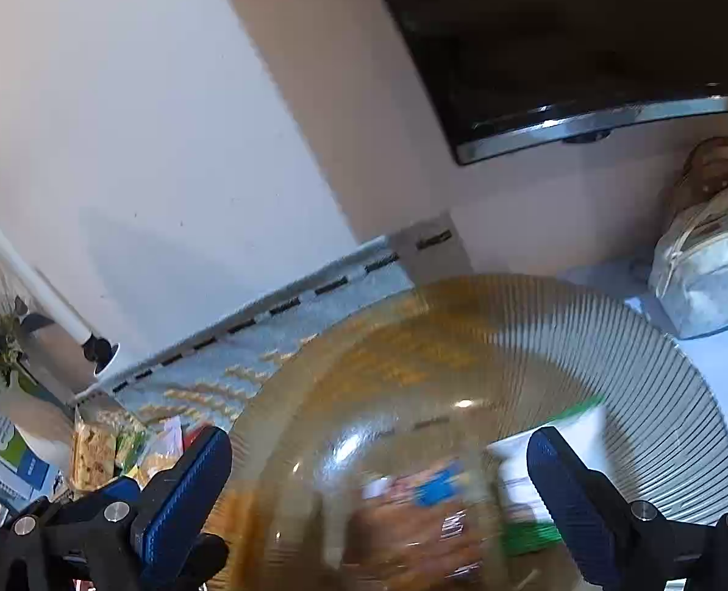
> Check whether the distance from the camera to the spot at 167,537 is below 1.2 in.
No.
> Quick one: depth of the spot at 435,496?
168 mm.
